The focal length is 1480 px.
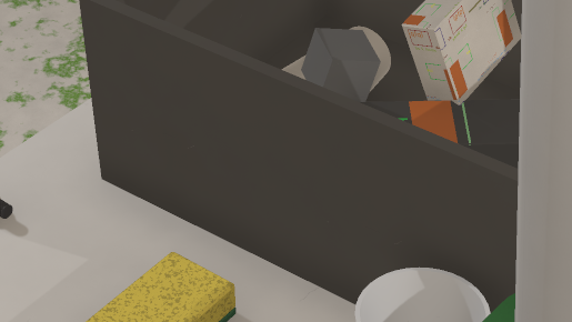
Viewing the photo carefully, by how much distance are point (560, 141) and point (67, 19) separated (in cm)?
237.1

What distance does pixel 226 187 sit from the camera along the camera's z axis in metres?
1.07

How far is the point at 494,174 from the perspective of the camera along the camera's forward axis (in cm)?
89.8

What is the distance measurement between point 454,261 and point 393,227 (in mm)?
48

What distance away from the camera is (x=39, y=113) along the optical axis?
102.66 inches

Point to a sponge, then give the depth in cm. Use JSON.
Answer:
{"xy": [161, 319], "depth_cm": 100.2}

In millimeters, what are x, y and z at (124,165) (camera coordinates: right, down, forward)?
(-124, 4, 1137)

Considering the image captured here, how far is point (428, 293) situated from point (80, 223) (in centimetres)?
29.8

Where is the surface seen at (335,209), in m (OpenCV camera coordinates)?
(0.034, 0.033, 1.009)

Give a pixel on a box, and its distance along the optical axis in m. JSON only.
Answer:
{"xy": [462, 30], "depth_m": 1.046}

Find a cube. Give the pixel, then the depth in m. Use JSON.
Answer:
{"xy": [341, 62], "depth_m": 1.023}

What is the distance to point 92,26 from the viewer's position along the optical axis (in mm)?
1069

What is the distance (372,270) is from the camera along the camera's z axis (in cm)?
101.9

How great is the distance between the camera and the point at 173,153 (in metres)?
1.09

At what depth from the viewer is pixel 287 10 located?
1.28 metres

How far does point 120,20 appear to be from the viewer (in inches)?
41.16
